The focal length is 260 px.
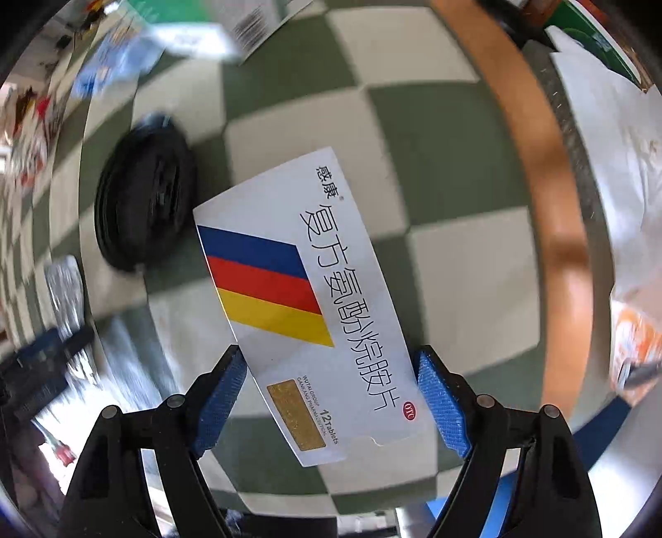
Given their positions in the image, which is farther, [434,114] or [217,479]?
[217,479]

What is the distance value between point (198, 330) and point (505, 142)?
180mm

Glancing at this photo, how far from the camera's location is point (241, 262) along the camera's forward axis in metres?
0.102

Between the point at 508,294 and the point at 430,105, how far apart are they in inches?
3.82

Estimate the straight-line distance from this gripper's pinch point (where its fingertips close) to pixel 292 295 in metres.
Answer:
0.043

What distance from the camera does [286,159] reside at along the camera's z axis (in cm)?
10.1

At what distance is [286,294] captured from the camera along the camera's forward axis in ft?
0.337

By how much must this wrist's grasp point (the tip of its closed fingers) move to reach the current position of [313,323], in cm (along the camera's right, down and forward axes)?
(-0.7, -1.9, -2.6)

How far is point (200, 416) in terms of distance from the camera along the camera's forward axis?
2.38 inches

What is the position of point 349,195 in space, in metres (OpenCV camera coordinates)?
(0.009, -0.035, 0.100)

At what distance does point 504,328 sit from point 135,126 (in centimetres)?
23.2

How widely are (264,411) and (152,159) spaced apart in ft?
0.473

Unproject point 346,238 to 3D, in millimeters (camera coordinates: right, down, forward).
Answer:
(7, -17, 101)

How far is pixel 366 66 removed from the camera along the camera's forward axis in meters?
0.091

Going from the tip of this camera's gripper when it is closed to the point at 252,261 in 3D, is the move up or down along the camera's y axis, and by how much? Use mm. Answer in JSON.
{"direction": "up", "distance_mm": 44}

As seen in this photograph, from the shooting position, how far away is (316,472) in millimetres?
117

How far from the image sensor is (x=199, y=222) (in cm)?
10.4

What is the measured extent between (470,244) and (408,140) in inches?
2.08

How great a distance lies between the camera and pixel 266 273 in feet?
0.336

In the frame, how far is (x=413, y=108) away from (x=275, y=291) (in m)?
0.104

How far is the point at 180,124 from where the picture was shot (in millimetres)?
101

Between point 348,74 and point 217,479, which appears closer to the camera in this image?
point 348,74

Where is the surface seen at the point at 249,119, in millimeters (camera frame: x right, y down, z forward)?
(-38, -76, 99)

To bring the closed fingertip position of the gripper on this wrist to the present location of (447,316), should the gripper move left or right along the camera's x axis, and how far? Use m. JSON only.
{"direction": "right", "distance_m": 0.051}
